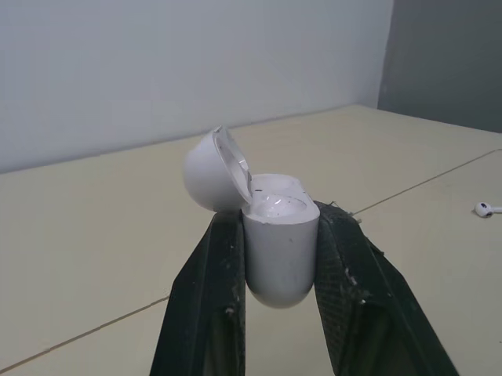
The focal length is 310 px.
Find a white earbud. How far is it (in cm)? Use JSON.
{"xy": [483, 209], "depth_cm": 32.8}
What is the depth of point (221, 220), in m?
0.077
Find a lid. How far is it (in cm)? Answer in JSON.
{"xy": [216, 176], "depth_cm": 7.8}
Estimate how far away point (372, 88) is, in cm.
87.7
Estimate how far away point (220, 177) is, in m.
0.078
